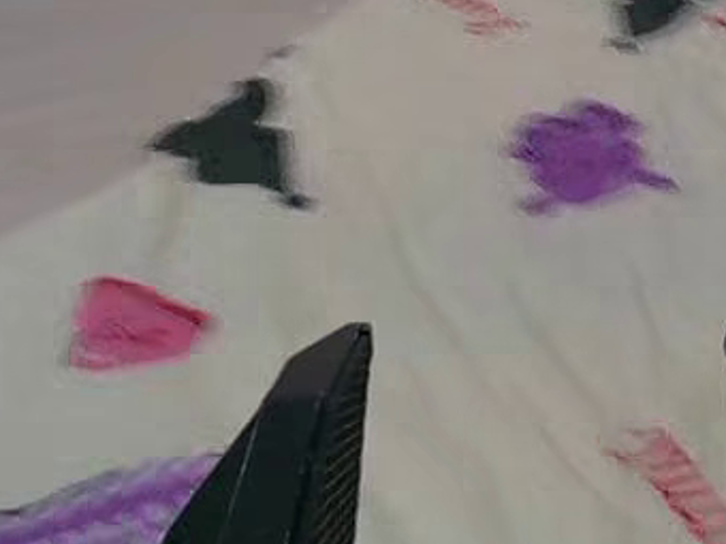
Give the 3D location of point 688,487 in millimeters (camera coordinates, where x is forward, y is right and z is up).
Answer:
(327, 127, -84)

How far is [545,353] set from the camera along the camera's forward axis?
1.292 ft

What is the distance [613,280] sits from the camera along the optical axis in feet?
1.400

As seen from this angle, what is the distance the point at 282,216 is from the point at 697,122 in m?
0.261

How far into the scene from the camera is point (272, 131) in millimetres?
562

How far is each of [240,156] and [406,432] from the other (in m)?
0.241

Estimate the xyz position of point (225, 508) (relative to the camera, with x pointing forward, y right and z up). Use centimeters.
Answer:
(7.8, -1.2, -2.1)

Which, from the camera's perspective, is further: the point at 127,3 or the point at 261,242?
the point at 127,3

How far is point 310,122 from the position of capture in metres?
0.566

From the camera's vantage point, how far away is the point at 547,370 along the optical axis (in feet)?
1.265

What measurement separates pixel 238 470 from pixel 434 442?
0.287m

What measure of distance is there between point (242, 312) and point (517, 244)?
0.147 metres

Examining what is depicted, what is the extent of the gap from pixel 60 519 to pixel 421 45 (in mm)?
438

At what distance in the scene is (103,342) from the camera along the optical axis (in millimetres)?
408

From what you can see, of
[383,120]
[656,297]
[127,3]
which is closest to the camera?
[656,297]

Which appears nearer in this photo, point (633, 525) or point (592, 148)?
point (633, 525)

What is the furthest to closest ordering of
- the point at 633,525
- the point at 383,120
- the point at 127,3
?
1. the point at 127,3
2. the point at 383,120
3. the point at 633,525

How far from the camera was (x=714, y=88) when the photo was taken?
0.545 m

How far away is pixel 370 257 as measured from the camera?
1.505 feet

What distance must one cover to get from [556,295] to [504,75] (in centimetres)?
22.3

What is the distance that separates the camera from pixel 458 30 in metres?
0.648

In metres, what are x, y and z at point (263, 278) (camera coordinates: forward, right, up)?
(0.451, -0.049, -0.003)

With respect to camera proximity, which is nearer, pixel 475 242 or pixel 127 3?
pixel 475 242
